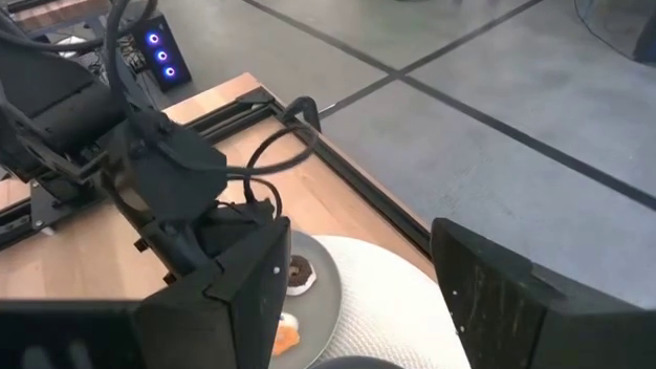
Please determine how far apart pixel 536,166 and pixel 112,360 are. Measure in feet. Digits only.
Answer: 5.8
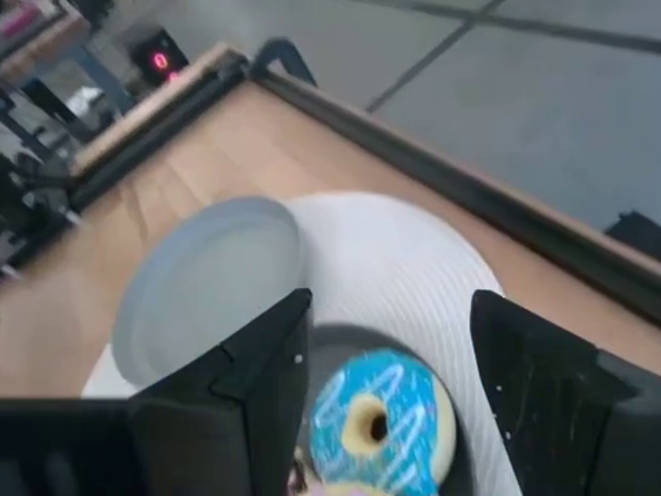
Please determine how far apart pixel 563,143 and pixel 566,73 are. Measure in feet. Digits only.
Answer: 1.2
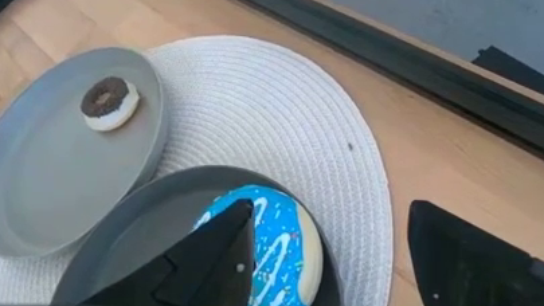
Please determine how far apart pixel 133,93 and pixel 258,47 are. Measure in feet. Digits only.
Answer: 0.4
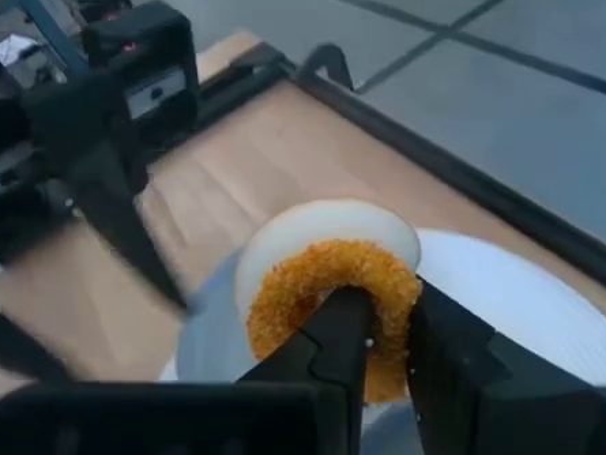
Please determine how far apart pixel 362,255 and pixel 89,354 are. Measure in feet. Digits only.
Answer: 1.3
